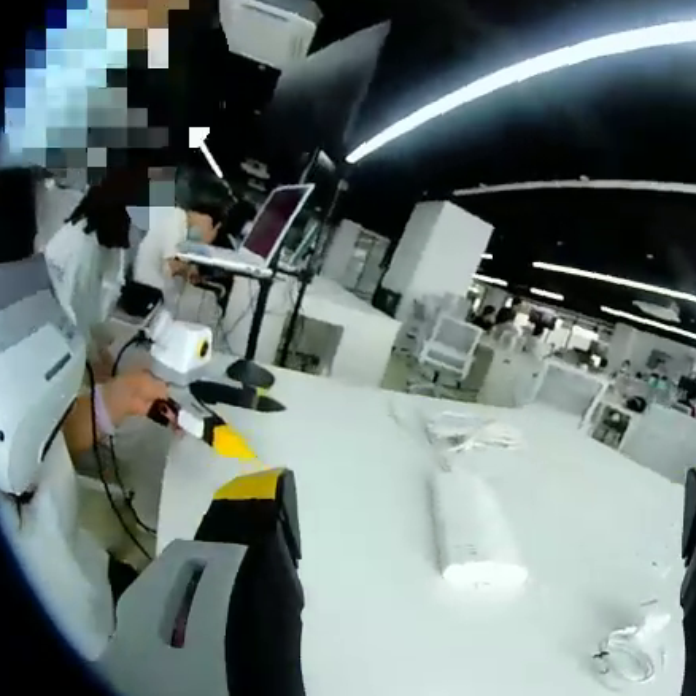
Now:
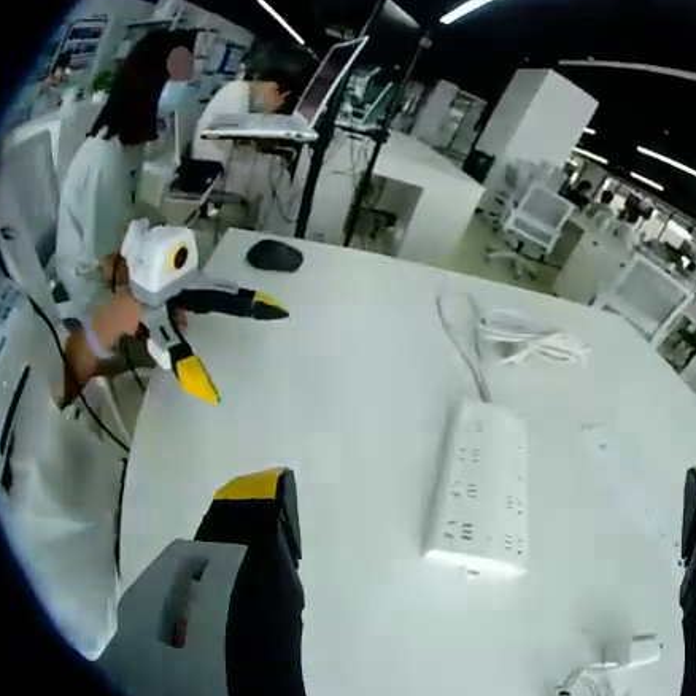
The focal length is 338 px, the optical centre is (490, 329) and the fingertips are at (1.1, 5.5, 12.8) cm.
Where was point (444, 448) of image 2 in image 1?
[432, 505]
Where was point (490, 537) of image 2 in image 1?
[493, 553]
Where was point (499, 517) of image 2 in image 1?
[496, 540]
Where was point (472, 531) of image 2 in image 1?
[476, 549]
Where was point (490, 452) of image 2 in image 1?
[472, 501]
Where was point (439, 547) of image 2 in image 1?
[453, 562]
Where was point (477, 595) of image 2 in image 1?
[489, 601]
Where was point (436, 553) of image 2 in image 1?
[452, 568]
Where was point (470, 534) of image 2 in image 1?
[475, 551]
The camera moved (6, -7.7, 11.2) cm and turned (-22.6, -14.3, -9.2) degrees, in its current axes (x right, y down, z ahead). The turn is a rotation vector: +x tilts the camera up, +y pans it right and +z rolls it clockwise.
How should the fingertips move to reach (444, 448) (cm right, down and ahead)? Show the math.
In image 1: (432, 505)
Lens distortion: too large to triangulate
Depth by eye ≈ 35.0 cm
Right of the camera ≈ -5.0 cm
Down from the camera ≈ 13.0 cm
Offset = (right, down, depth) - fingertips = (-5.0, 13.0, 35.0) - (1.1, 5.5, 12.8) = (-6.1, 7.5, 22.2) cm
Is that point where the fingertips would close? no
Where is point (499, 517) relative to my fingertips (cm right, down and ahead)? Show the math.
In image 1: (496, 540)
Lens distortion: too large to triangulate
Depth by eye ≈ 28.1 cm
Right of the camera ≈ 0.9 cm
Down from the camera ≈ 17.5 cm
Offset = (right, down, depth) - fingertips = (0.9, 17.5, 28.1) - (1.1, 5.5, 12.8) = (-0.2, 12.0, 15.3) cm
Is that point where the fingertips would close? no
